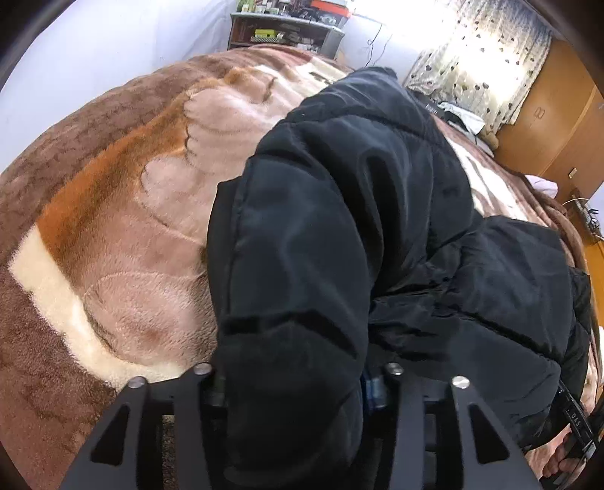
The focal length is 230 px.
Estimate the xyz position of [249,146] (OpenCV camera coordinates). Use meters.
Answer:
(-0.061, -0.143, 0.254)

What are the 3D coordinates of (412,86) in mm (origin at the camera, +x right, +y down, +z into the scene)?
(846, -1331, 1214)

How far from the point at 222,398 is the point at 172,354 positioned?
0.108 m

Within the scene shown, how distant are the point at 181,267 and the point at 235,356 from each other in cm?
14.1

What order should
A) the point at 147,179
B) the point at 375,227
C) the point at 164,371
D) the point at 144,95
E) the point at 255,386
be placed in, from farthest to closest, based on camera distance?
the point at 144,95
the point at 147,179
the point at 164,371
the point at 375,227
the point at 255,386

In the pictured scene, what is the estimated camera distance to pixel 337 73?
627 millimetres

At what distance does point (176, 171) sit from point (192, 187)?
0.032 meters

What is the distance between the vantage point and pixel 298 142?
0.093m

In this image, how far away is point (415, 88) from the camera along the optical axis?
1216mm

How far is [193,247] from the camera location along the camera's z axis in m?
0.196

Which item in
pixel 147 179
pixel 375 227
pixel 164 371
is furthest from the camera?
pixel 147 179

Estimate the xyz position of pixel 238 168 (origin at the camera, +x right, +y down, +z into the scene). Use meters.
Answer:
(-0.069, -0.107, 0.240)

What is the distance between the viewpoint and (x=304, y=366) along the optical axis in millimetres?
67

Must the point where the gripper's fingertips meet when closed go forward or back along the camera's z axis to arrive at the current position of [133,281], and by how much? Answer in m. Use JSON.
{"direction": "forward", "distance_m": 0.026}

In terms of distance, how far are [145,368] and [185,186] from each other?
0.586 ft

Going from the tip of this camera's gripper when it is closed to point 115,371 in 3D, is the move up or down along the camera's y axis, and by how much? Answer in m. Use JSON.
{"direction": "down", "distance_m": 0.044}

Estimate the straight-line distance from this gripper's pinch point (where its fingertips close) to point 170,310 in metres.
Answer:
0.111

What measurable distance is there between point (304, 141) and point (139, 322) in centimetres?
17.0

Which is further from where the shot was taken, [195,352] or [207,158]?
[207,158]

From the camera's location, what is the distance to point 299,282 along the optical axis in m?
0.082

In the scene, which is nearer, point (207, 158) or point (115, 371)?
point (115, 371)

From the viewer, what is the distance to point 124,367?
0.395 feet

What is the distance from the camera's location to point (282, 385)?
64mm

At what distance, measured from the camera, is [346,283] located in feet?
0.299

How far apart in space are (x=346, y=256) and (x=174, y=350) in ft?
0.477

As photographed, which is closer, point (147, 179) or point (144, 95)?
point (147, 179)

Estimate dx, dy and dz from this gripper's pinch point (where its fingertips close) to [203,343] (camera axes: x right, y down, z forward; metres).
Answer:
(-0.073, 0.026, 0.029)
